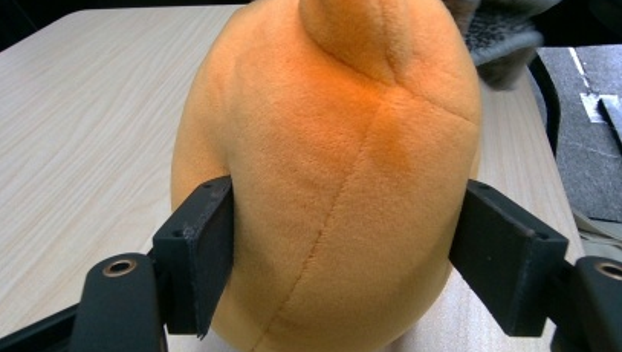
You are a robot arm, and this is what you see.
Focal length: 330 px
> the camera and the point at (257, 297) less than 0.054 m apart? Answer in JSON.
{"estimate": false}
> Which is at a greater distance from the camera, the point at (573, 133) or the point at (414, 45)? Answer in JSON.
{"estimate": "point at (573, 133)"}
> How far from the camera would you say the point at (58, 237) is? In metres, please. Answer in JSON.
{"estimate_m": 0.203}
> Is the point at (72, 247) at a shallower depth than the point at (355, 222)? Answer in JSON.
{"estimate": false}
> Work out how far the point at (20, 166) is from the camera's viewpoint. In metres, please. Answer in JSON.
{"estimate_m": 0.256}
